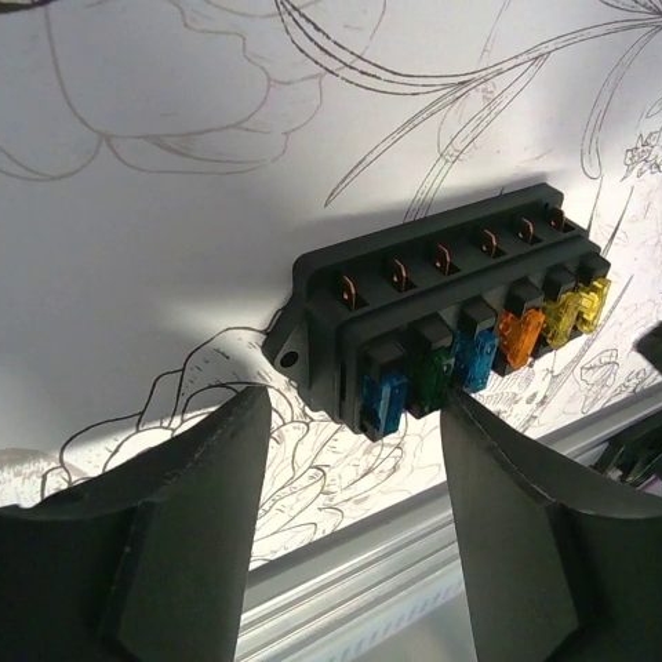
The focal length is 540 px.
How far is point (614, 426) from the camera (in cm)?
38.2
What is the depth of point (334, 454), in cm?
19.8
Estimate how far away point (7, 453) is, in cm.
12.0
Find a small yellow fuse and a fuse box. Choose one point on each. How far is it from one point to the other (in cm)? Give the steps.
Small yellow fuse: at (562, 311), depth: about 15.6 cm
Fuse box: at (406, 313), depth: about 13.3 cm
Gap across the image: about 4.7 cm
Depth gap = 15.6 - 13.3 = 2.3 cm
Total distance = sqrt(gap across the image^2 + depth gap^2) = sqrt(4.7^2 + 2.3^2) = 5.2 cm
